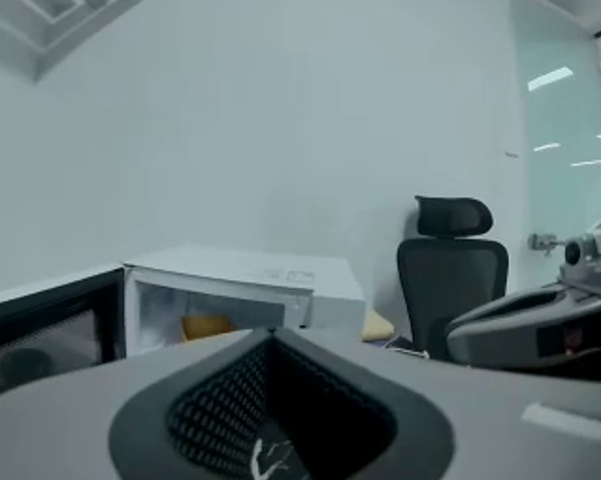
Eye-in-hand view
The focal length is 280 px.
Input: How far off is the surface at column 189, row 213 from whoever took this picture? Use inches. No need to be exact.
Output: roughly 42 inches
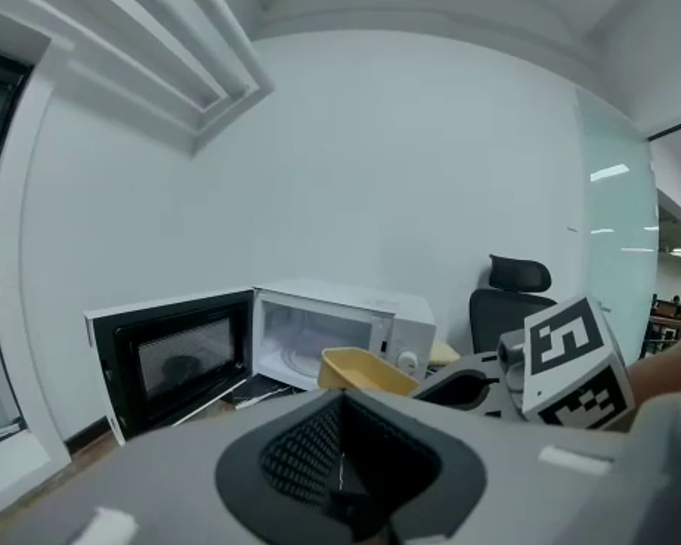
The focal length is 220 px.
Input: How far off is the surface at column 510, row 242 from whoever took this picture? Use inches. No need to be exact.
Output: roughly 39 inches
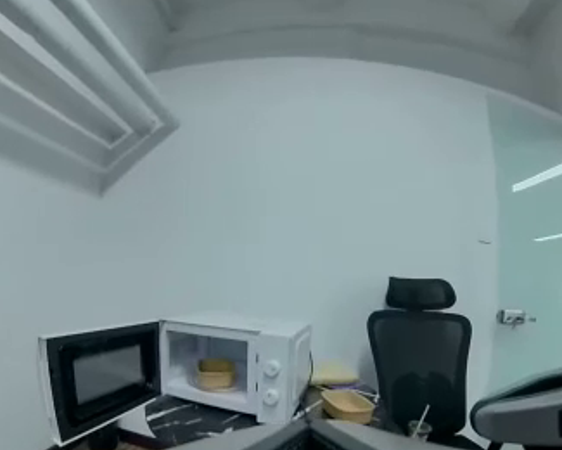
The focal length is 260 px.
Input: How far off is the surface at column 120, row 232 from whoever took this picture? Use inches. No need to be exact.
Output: roughly 60 inches
